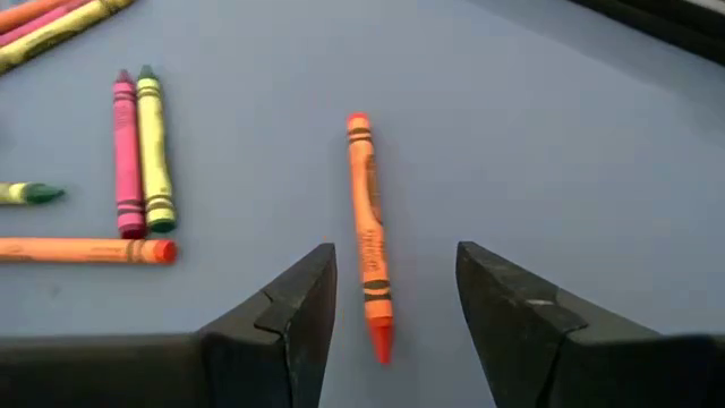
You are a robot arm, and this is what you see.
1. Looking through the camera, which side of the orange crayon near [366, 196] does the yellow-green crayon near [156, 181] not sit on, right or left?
right
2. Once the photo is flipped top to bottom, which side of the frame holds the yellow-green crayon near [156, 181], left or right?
left
